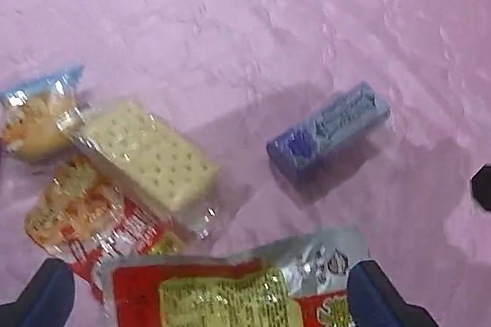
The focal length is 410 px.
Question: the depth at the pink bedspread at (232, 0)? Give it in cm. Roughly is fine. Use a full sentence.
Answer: In this image, the depth of the pink bedspread at (232, 0) is roughly 30 cm.

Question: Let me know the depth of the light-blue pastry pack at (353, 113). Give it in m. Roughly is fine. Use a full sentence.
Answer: Measured from the camera, the light-blue pastry pack at (353, 113) is 0.23 m away.

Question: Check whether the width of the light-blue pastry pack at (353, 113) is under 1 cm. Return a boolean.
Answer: False

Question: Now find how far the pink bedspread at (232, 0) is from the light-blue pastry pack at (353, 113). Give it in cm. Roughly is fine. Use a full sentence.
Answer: A string stretched from the light-blue pastry pack at (353, 113) to the pink bedspread at (232, 0) would measure 14 cm.

